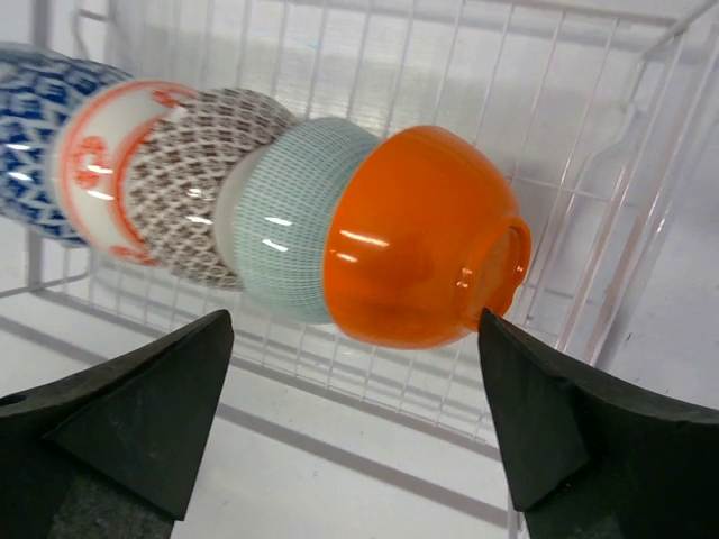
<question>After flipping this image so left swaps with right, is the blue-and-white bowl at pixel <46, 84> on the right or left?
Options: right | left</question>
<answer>right</answer>
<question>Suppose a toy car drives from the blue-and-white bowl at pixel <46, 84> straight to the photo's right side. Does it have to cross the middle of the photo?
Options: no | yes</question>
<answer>yes</answer>
